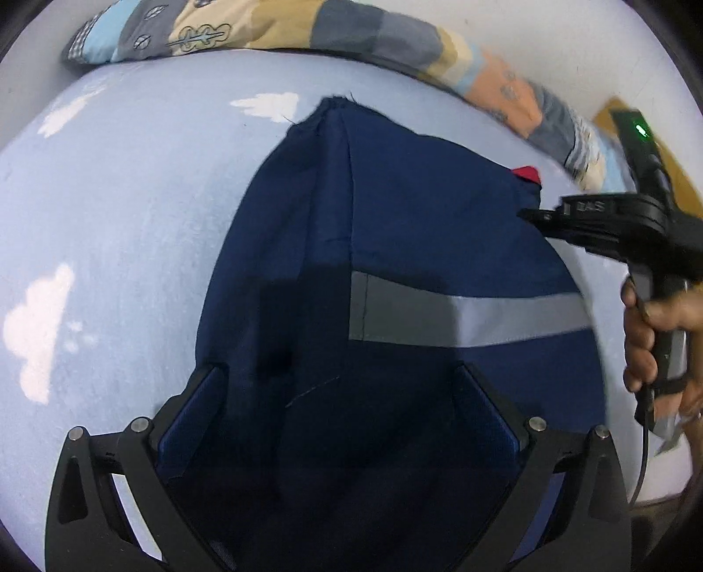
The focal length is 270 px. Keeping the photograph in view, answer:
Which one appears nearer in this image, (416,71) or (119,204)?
(119,204)

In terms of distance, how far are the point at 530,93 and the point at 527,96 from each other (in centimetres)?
2.7

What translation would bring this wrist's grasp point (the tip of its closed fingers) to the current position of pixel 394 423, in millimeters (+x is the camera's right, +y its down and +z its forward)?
(26, 30, -17)

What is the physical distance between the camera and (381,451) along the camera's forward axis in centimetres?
10.8

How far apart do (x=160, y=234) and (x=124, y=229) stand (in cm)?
3.3

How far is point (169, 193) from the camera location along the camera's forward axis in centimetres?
16.0

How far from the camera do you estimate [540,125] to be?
14.82 inches

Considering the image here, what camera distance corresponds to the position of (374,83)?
0.329 m

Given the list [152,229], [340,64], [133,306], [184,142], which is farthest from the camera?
[340,64]

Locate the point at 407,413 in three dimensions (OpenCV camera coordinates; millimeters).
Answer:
(32, 61, 116)

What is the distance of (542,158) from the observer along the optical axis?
42.0 centimetres

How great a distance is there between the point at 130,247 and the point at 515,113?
0.634 metres

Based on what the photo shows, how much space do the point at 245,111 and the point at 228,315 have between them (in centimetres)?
22.4

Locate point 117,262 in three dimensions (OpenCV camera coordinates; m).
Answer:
(-0.142, -0.015, 0.128)

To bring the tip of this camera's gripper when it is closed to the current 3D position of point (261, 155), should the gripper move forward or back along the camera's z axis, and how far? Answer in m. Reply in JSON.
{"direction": "forward", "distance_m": 0.065}

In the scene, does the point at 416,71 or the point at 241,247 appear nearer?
the point at 241,247

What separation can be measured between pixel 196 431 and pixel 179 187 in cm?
16.6

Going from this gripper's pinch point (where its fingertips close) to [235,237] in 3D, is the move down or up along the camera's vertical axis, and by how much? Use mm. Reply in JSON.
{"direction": "up", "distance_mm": 61}

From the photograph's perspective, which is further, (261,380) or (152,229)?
(152,229)

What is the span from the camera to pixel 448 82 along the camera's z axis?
36.7cm

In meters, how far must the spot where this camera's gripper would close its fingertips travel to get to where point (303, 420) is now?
0.037

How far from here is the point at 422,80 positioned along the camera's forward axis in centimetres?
38.5

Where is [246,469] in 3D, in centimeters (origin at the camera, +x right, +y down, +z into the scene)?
(-4.2, 8.3, 9.5)

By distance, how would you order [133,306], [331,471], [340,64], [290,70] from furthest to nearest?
[340,64]
[290,70]
[133,306]
[331,471]

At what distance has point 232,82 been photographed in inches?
10.03

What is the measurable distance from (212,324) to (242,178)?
0.115 meters

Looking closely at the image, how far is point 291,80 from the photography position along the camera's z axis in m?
0.280
